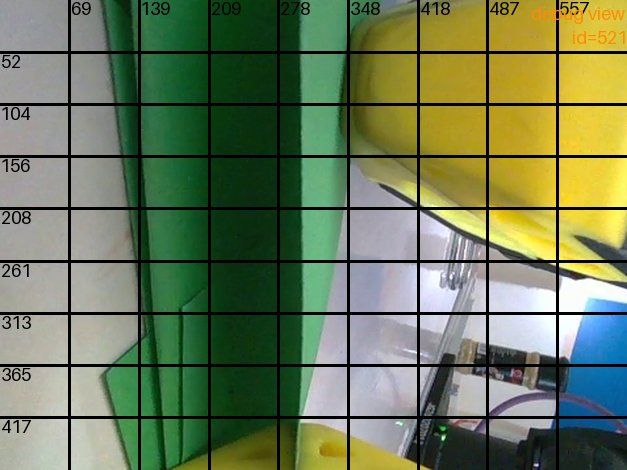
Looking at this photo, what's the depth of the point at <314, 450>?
About 7.8 centimeters
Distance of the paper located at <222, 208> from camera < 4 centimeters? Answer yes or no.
No
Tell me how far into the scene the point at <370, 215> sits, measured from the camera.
About 15.5 centimeters
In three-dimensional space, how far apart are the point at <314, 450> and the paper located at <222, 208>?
About 4.0 centimeters
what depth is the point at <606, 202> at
About 6.6 centimeters
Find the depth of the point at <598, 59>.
About 6.4 centimeters
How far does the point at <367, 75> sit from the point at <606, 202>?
About 3.4 centimeters
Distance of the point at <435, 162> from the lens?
About 6.9 centimeters
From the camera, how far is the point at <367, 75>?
About 6.8 centimeters
